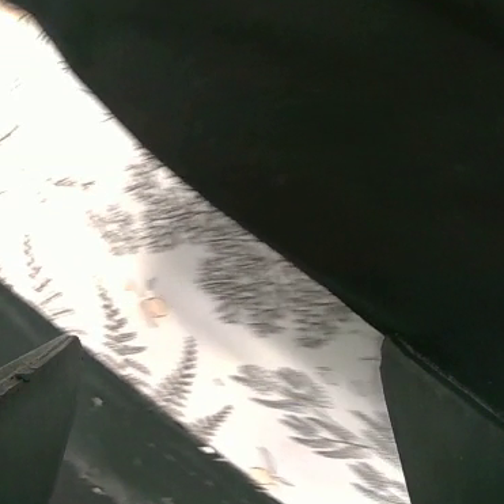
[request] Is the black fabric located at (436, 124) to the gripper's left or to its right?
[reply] Right.
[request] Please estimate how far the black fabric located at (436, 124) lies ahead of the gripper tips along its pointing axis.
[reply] 2.3 cm.
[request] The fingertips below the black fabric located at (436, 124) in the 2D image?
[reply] Yes.
